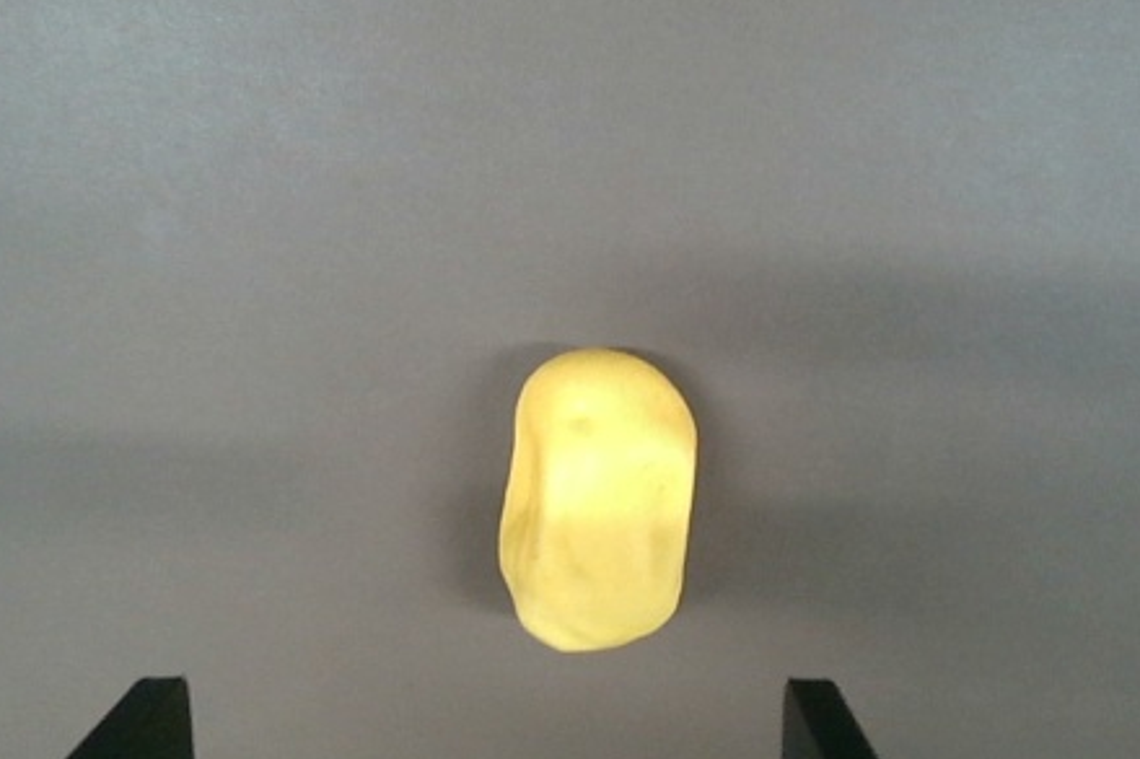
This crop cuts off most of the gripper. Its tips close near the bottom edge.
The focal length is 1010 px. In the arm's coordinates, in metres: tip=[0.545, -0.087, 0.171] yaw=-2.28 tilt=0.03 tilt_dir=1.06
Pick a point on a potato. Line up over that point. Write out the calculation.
Potato: at (599, 496)
Where the gripper would land: (528, 535)
Error right in the picture ≈ 0.021 m
Error up in the picture ≈ 0.013 m
Picture right, in the arm's axes = (cos(yaw), sin(yaw)) = (cos(-2.28), sin(-2.28)) = (-0.651, -0.759)
Picture up, in the arm's axes = (-sin(yaw), cos(yaw)) = (0.759, -0.651)
Move = error right · picture right + error up · picture up = 0.021 · (-0.651, -0.759) + 0.013 · (0.759, -0.651) = (-0.004, -0.024) m
Goal = tip + move = (0.545, -0.087) + (-0.004, -0.024) = (0.541, -0.111) m
Distance to move = √((-0.004)² + (-0.024)²) = 0.024 m
Lined up already (within 0.02 m)? 0.024 ≥ 0.02, so no
